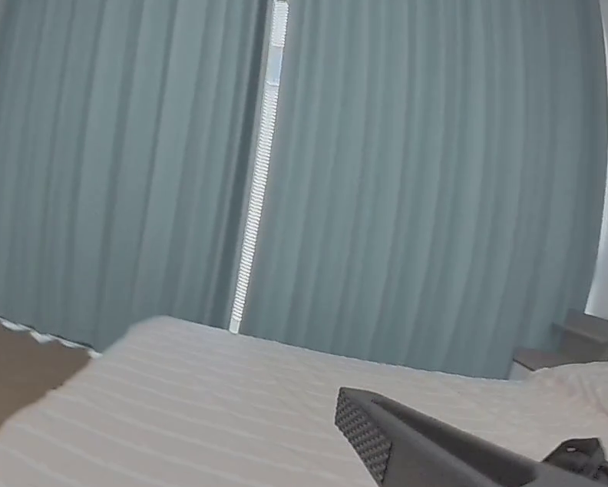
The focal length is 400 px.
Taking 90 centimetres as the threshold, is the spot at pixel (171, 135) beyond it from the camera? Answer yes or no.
Yes
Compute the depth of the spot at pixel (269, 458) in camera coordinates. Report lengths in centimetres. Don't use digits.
Seventy-one centimetres
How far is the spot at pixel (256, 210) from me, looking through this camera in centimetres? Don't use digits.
One hundred seventy-six centimetres
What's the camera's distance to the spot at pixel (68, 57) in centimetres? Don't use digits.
One hundred fifty-eight centimetres
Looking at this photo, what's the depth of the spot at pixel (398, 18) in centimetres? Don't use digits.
One hundred seventy-five centimetres
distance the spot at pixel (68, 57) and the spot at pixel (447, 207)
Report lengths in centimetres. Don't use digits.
One hundred ninety-three centimetres
